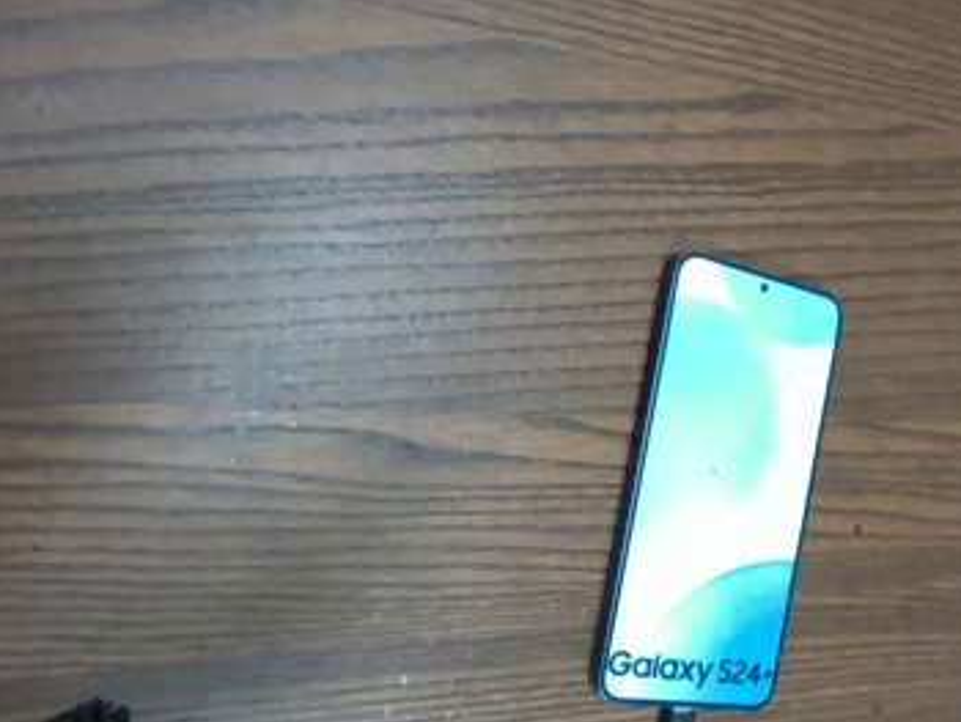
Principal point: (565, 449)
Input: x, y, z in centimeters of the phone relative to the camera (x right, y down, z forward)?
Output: [5.0, 4.6, 31.7]
